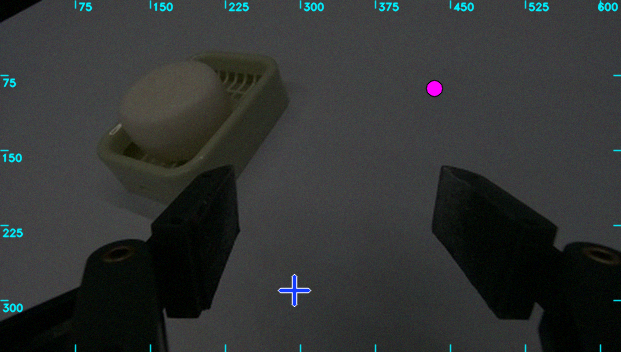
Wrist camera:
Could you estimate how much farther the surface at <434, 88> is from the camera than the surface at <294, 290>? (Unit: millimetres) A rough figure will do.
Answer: 75
